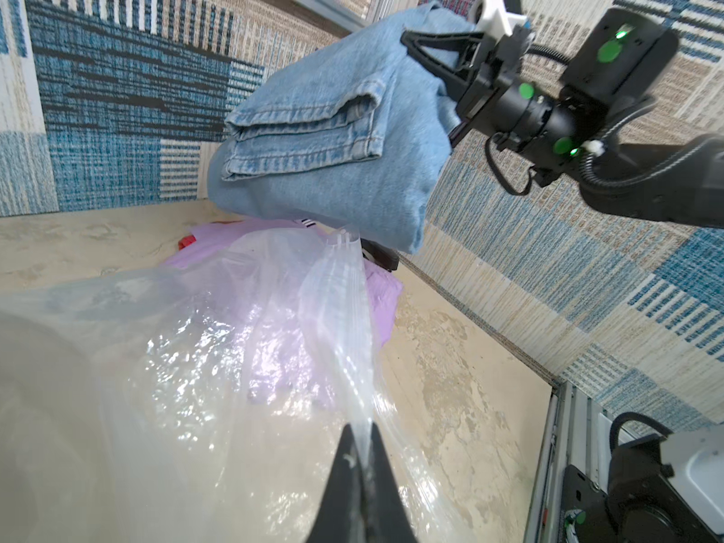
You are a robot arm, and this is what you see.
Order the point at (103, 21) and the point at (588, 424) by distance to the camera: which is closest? point at (103, 21)
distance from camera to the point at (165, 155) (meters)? 0.537
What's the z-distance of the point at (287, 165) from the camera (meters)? 0.309
